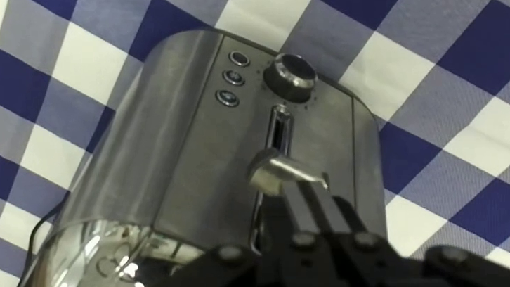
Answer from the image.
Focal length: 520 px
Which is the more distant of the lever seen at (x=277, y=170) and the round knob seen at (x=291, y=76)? round knob
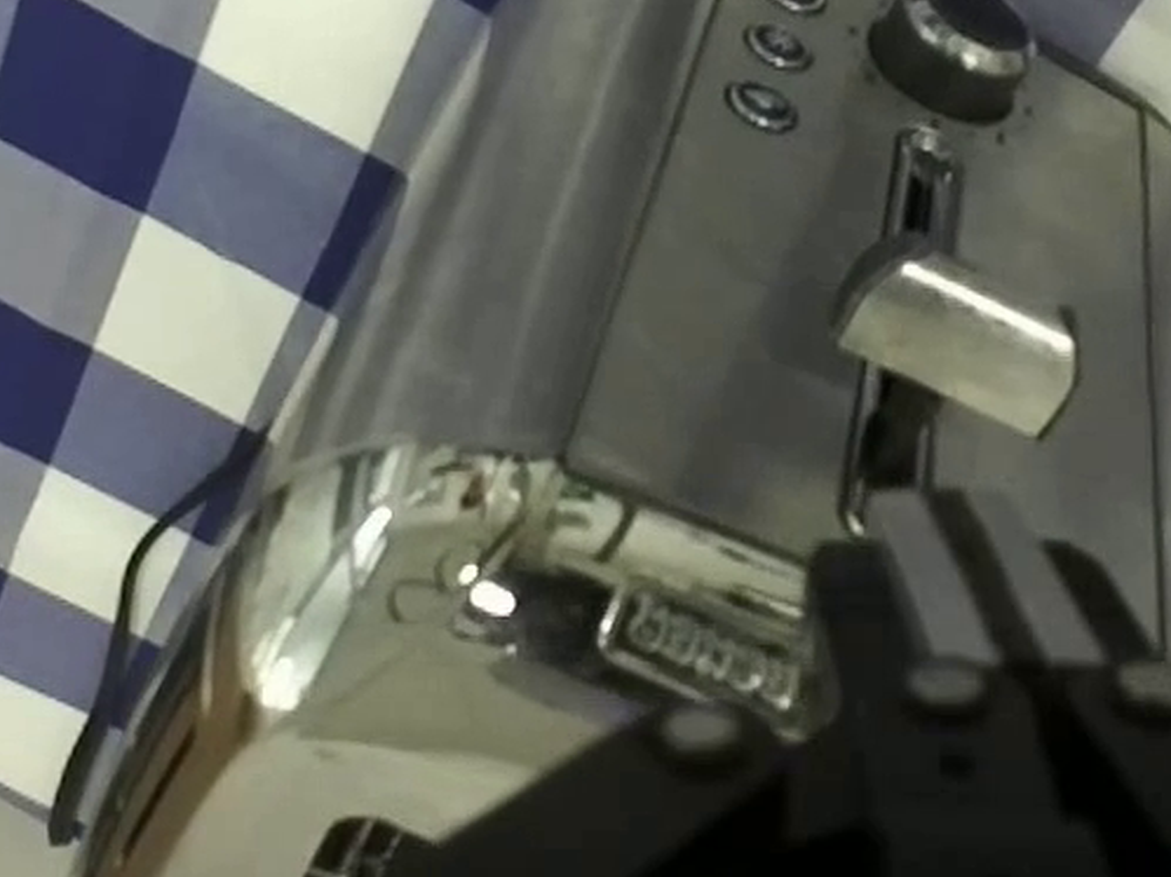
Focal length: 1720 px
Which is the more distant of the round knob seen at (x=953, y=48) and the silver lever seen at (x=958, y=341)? round knob
